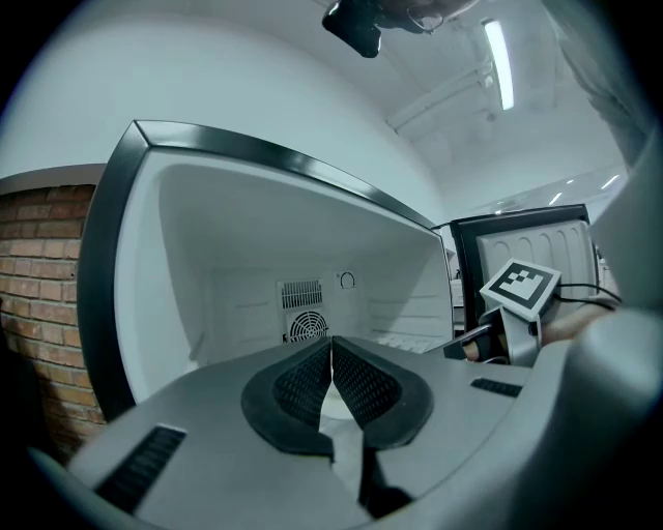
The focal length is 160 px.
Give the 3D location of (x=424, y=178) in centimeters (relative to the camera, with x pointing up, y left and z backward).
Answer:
(104.2, -112.2, -159.8)

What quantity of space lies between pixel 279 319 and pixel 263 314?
0.096ft

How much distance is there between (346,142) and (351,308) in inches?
31.66

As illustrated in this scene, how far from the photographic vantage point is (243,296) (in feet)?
0.762

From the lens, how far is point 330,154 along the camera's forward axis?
57.7 centimetres

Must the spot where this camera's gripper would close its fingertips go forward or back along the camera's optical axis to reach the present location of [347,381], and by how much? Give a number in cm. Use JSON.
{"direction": "back", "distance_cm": 3.0}

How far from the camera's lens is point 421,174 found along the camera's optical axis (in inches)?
60.94

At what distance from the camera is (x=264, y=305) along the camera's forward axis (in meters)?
0.250

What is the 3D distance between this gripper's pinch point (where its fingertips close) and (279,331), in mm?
188

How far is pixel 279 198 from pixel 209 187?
4.3cm

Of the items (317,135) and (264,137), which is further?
(317,135)

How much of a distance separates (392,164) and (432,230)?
3.562ft

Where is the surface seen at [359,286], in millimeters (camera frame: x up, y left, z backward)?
(-57, -73, -394)

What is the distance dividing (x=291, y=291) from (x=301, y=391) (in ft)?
0.745

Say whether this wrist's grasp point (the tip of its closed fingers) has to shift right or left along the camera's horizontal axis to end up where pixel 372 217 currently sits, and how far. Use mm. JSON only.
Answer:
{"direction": "right", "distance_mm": 30}

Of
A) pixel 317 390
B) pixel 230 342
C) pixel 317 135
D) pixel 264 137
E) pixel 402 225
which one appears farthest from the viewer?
pixel 317 135

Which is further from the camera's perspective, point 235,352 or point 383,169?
point 383,169

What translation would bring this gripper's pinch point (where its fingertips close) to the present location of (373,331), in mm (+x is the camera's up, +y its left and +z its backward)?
(-119, -98, -262)

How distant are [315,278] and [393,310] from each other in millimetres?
187

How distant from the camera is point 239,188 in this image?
0.077 meters

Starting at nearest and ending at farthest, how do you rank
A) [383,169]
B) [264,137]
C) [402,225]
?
[402,225] < [264,137] < [383,169]

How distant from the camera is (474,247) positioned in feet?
0.715

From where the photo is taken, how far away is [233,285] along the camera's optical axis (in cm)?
22.5

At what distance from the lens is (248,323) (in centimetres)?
22.7

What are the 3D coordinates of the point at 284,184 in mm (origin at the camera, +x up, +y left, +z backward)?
(46, 27, -82)

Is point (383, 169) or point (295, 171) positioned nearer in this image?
point (295, 171)

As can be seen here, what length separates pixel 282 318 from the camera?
10.37 inches
